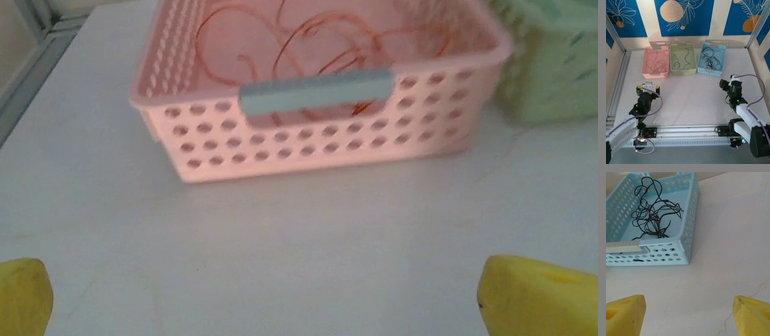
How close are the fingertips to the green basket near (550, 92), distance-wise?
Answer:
24.8 centimeters
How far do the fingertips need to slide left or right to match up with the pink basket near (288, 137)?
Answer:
right by 1.7 centimeters
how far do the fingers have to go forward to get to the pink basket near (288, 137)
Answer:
15.8 centimeters
